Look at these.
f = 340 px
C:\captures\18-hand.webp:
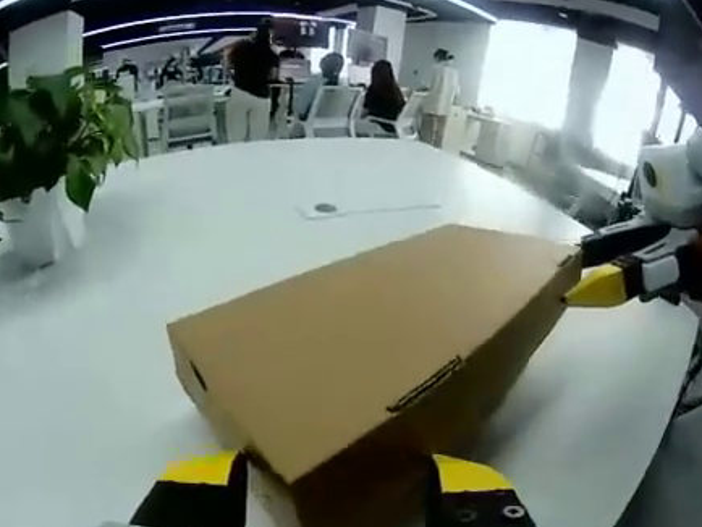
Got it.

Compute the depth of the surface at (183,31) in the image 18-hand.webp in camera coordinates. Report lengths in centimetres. approx. 423.7 cm
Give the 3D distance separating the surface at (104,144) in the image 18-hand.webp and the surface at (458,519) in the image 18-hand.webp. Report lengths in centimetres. approx. 57.0 cm
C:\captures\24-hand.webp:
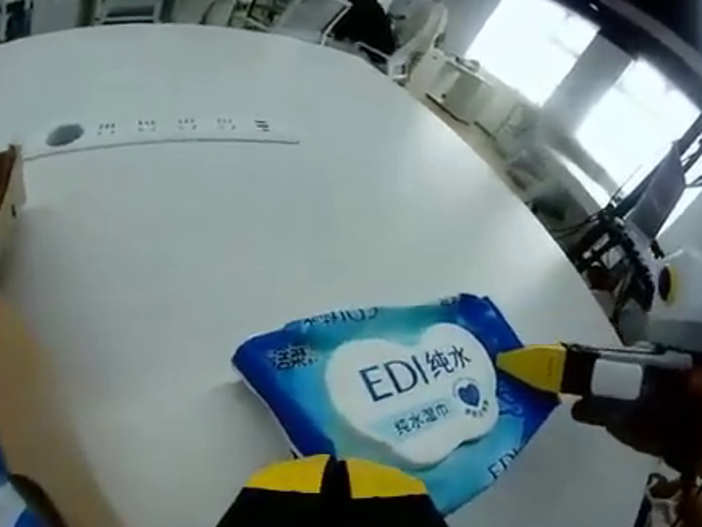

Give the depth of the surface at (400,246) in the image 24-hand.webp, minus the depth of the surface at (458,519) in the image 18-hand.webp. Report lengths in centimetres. 23.6 cm
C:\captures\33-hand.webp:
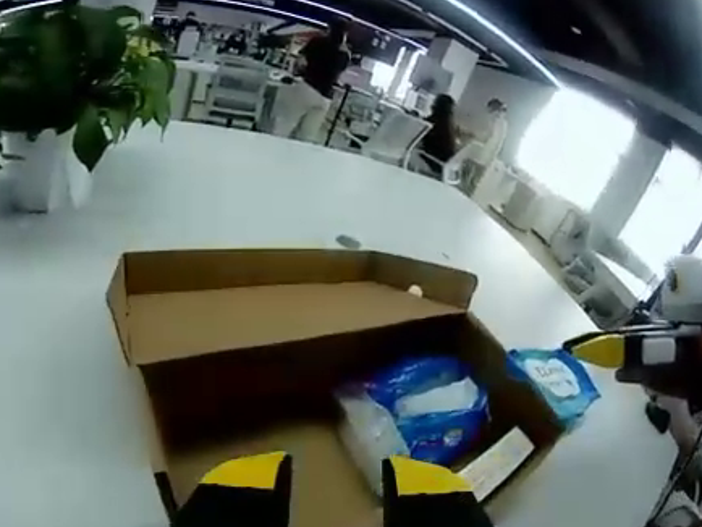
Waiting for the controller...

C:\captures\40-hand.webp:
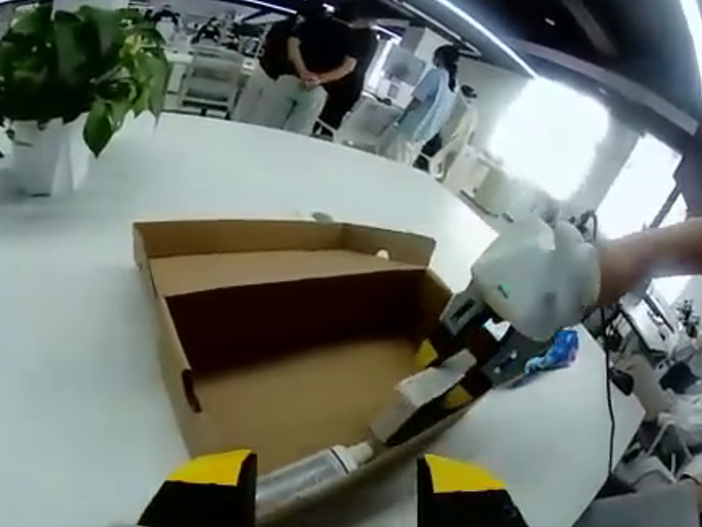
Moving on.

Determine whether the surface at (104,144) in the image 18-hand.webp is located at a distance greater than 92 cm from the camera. no
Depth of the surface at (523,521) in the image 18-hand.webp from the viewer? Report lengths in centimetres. approx. 5.9 cm
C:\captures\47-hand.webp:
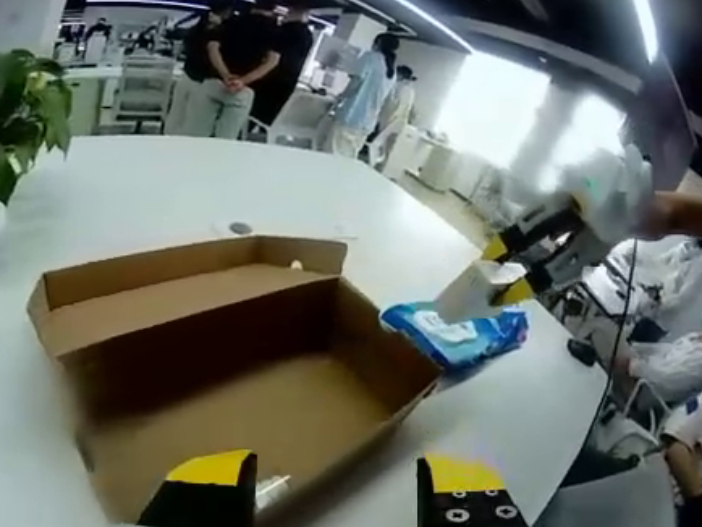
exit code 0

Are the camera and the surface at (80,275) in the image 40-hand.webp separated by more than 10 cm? yes
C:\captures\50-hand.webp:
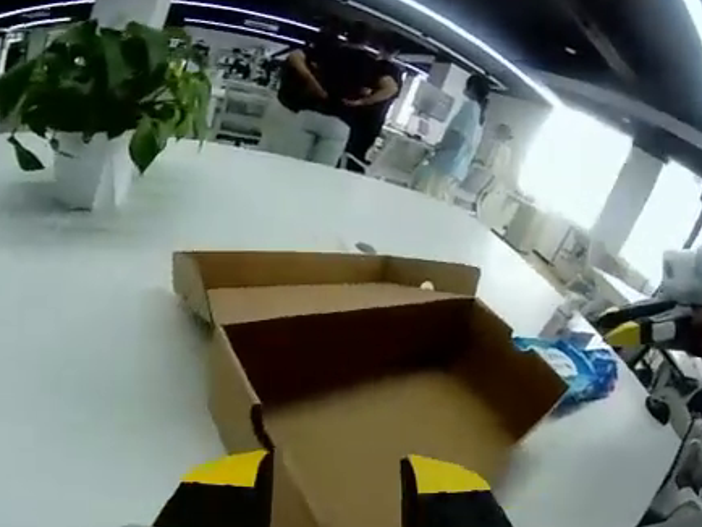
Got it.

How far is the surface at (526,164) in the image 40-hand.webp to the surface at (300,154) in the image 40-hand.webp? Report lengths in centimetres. approx. 442.2 cm
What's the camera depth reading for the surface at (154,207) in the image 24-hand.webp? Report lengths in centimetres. approx. 21.1 cm
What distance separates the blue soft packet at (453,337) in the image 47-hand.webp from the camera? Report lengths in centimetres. approx. 43.8 cm
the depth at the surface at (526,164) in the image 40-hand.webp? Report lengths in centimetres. approx. 423.8 cm
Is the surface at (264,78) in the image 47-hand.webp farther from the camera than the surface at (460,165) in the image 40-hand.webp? no
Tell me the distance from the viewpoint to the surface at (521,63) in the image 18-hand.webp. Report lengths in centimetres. approx. 374.5 cm
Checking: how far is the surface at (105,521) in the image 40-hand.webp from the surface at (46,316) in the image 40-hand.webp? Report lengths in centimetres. approx. 20.1 cm
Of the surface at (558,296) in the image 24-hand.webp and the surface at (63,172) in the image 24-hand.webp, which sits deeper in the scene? the surface at (558,296) in the image 24-hand.webp
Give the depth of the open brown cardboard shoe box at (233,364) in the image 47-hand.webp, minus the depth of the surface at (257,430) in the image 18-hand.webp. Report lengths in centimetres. 21.5 cm
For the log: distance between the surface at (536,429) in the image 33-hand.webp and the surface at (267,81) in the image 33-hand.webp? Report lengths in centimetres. approx. 305.1 cm
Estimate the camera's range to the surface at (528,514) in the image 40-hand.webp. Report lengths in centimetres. approx. 24.9 cm
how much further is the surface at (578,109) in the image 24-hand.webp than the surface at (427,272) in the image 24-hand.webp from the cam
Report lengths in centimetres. approx. 270.4 cm
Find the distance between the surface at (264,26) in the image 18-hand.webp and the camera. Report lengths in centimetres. approx. 214.9 cm
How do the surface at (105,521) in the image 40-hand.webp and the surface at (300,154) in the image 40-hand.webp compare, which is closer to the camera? the surface at (105,521) in the image 40-hand.webp
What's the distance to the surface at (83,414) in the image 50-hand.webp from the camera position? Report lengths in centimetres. approx. 17.4 cm
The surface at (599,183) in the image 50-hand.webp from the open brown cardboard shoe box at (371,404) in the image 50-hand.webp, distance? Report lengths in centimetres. approx. 479.3 cm
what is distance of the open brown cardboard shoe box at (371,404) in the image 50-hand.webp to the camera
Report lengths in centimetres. approx. 29.3 cm
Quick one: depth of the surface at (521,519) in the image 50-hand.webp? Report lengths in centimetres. approx. 21.8 cm
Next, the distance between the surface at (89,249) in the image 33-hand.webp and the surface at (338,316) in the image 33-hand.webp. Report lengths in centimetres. approx. 30.2 cm
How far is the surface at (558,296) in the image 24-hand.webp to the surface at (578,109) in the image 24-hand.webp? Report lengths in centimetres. approx. 396.7 cm
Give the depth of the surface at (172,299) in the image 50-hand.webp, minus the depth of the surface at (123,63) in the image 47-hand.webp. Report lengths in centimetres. -167.9 cm
